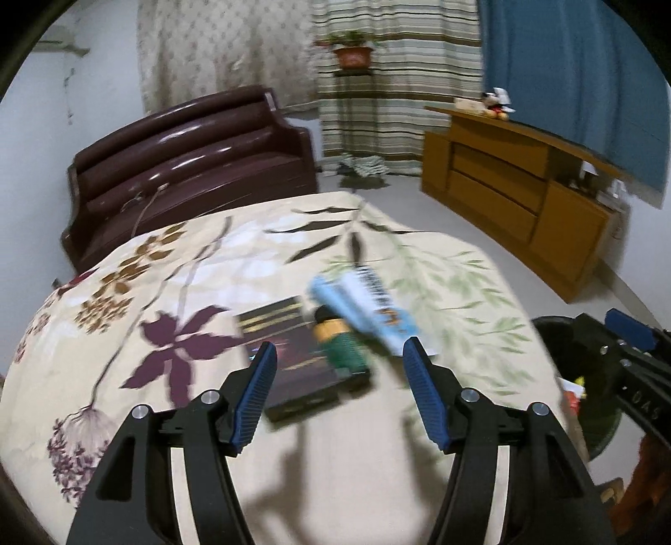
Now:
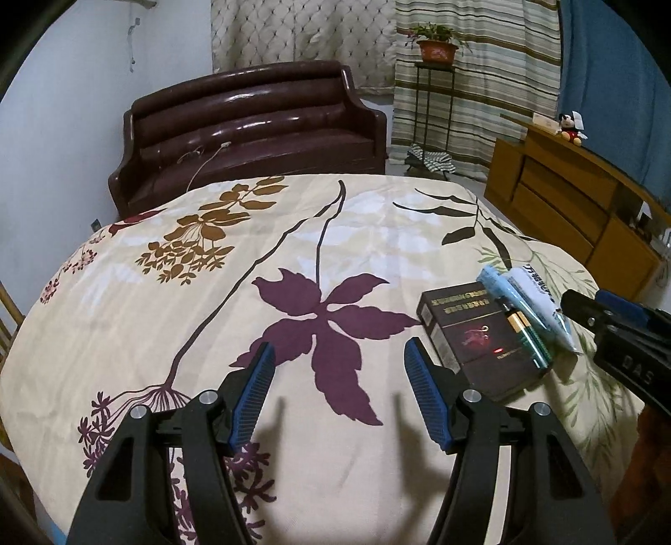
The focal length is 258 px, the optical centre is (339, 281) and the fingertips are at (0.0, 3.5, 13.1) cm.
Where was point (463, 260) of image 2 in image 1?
[304, 274]
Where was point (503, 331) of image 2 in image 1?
[305, 342]
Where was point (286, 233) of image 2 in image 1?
[166, 279]
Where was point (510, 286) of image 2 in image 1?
[335, 294]
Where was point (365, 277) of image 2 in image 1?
[209, 309]
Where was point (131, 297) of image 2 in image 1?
[71, 348]
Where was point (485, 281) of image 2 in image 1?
[307, 293]
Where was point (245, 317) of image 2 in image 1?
[133, 352]
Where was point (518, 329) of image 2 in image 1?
[322, 338]
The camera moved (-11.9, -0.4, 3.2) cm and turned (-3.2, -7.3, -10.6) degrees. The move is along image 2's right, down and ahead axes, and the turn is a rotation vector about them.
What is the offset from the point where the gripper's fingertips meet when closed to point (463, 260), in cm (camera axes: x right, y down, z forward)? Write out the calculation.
Same point in image 1: (304, 274)
Lens distortion: too large to triangulate
Depth ≈ 22.9 cm
Right of the camera ≈ 12.0 cm
Down from the camera ≈ -2.1 cm
Offset = (right, down, depth) - fingertips = (12.0, -2.1, 22.9) - (0.0, 3.5, 13.1) = (12.0, -5.6, 9.8) cm
If I closed now, would that point be between the fingertips? no
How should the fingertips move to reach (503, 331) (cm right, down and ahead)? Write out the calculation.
Same point in image 1: (305, 342)
Lens distortion: too large to triangulate
Depth ≈ 14.5 cm
Right of the camera ≈ 11.0 cm
Down from the camera ≈ 3.3 cm
Offset = (right, down, depth) - fingertips = (11.0, 3.3, 14.5) - (0.0, 3.5, 13.1) = (11.0, -0.2, 1.4) cm
If I closed now, would that point be between the fingertips? no
